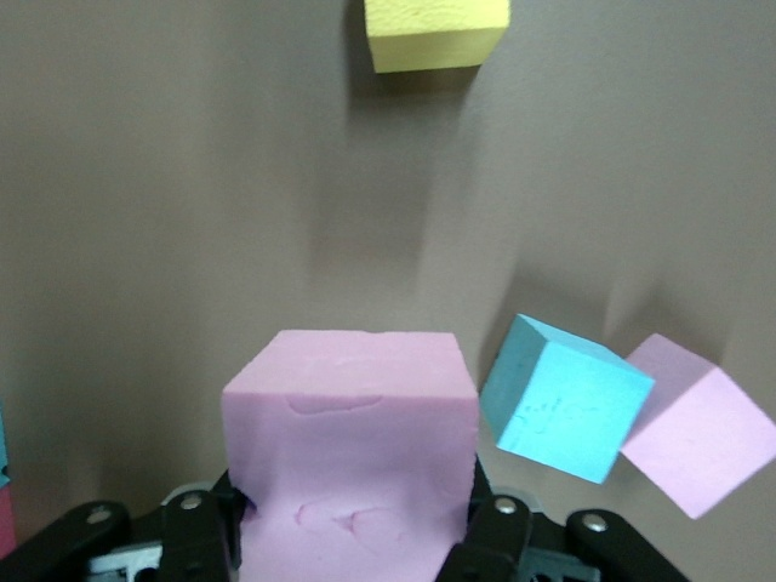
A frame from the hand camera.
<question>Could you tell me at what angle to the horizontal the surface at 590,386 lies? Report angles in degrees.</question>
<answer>About 0°.</answer>
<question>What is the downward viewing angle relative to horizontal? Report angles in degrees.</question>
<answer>About 79°.</answer>
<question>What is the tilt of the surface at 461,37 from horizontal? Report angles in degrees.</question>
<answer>About 90°.</answer>
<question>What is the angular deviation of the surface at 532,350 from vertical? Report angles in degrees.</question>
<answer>About 0°.</answer>
